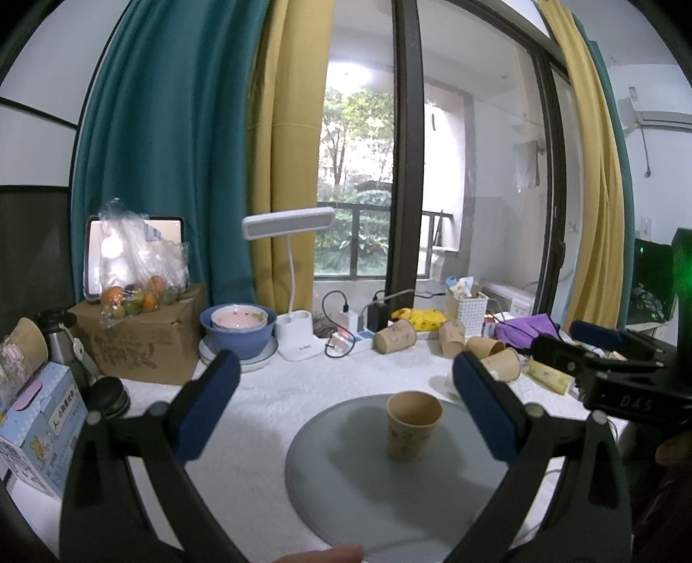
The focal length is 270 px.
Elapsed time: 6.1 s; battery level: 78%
- the surface at (253,494) vs the surface at (407,322), which is further away
Use a full sentence.
- Depth comparison of the surface at (253,494) and the surface at (407,322): the farther is the surface at (407,322).
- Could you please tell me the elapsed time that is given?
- The elapsed time given is 6.1 s.
- Estimate depth: the surface at (341,364). Use a full sentence.
- The surface at (341,364) appears at a camera distance of 54.0 cm.
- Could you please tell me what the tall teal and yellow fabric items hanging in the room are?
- They are curtains.
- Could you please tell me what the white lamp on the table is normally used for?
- It is normally used to light up the area around it.
- What's the range from the camera to the round grey mat at pixel (346,485)? Use a full sentence.
- The photo places the round grey mat at pixel (346,485) at a depth of 24.8 cm.
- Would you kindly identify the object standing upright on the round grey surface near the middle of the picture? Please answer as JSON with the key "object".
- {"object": "paper cup"}
